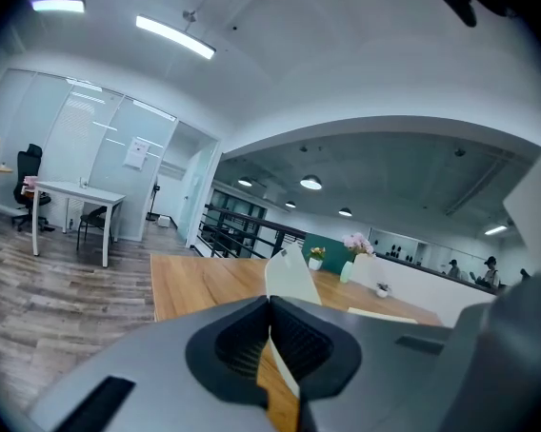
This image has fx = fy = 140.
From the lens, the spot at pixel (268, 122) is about 81 inches away.
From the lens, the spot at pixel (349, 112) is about 46 inches away.
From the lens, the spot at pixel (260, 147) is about 89 inches away.
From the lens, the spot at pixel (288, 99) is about 73 inches away.
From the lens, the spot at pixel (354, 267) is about 32 inches away.
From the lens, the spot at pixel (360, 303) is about 19 inches away.
